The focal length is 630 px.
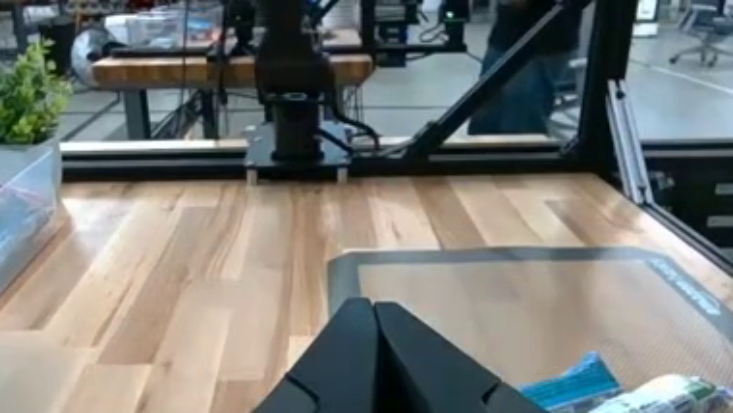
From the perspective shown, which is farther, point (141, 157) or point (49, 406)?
point (141, 157)

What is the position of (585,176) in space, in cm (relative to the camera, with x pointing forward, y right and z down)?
(76.8, 26.1, -3.5)

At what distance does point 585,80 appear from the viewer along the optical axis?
0.72m

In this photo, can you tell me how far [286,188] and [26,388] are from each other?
1.311ft

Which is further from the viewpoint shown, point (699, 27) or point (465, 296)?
point (699, 27)

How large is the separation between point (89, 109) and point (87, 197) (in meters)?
1.88

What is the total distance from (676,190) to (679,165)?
0.093 ft

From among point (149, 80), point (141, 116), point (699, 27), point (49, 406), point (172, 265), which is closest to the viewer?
point (49, 406)

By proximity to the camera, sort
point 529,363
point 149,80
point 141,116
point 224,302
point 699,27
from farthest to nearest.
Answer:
point 699,27
point 141,116
point 149,80
point 224,302
point 529,363

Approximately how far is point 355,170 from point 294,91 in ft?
0.40

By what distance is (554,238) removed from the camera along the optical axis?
604 millimetres

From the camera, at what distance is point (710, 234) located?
0.74 metres

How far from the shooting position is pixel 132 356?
414 millimetres

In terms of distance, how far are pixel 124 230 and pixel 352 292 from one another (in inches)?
10.43

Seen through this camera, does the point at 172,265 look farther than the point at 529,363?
Yes

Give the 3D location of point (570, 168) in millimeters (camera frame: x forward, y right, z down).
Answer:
(769, 242, -45)

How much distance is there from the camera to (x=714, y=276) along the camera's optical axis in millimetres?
534

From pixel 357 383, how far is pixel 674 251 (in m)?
0.58

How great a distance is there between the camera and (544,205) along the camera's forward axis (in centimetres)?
68.5

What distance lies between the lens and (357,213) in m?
0.66

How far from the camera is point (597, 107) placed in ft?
2.38

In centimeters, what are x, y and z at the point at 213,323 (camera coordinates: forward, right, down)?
(45.5, -11.4, 8.7)

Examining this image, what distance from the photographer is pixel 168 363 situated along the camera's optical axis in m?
0.41
